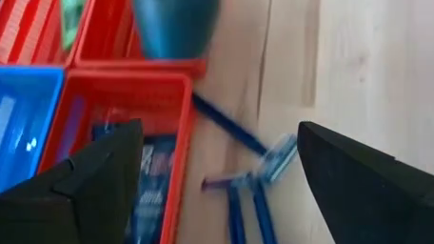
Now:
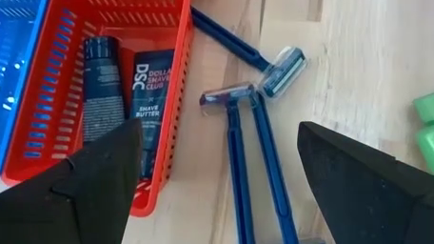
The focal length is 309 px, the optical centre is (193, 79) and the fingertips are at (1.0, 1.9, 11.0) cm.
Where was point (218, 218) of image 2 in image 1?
out of view
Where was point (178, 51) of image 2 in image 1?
[180, 140]
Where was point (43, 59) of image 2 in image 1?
[55, 142]
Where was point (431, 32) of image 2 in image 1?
[420, 120]
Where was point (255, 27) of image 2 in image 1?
[253, 112]
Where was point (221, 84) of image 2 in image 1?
[222, 168]
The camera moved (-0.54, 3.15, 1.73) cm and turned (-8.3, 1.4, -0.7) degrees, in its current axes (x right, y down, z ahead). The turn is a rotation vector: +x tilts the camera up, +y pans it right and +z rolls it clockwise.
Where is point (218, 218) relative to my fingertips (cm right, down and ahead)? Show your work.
Same point in image 1: out of view, so can't triangulate
Depth by eye ≈ 21.6 cm
Right of the camera = (x - centre x) × depth / focal length = (218 - 193) × 21.6 / 309 = 1.7 cm
Down from the camera = (y - centre y) × depth / focal length = (218 - 79) × 21.6 / 309 = 9.7 cm
Offset = (right, down, depth) - fingertips = (1.7, 9.7, 21.6) - (1.0, 1.9, 11.0) = (0.7, 7.8, 10.6) cm
Would closing now pinch that exact spot? no
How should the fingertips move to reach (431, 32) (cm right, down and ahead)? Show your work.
Same point in image 1: (420, 120)
Lens distortion: small
With the camera's turn undone = (420, 120) rotated by (8.3, -1.4, 0.7) degrees = (406, 77)
Parallax in y = 77 - 32 = 45 px
Pixels from centre = 77 - 79 = -2 px
Depth = (focal length × move down - pixels from centre × move ahead) / parallax = (309 × 3.15 - (-2) × 1.73) / 45 = (973.35 - (-3.46)) / 45 = 976.81 / 45 = 21.7 cm
Right of the camera ≈ 17.0 cm
Down from the camera ≈ -3.3 cm
Offset = (right, down, depth) - fingertips = (17.0, -3.3, 21.7) - (1.0, 1.9, 11.0) = (16.0, -5.2, 10.7) cm
Would closing now pinch that exact spot? no
